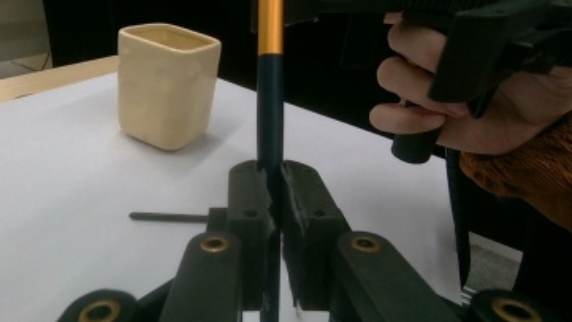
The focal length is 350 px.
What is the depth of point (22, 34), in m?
1.486
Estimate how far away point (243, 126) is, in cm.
45.9
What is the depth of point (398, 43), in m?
0.182
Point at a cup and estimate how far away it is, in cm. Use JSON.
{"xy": [168, 54], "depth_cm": 30.7}
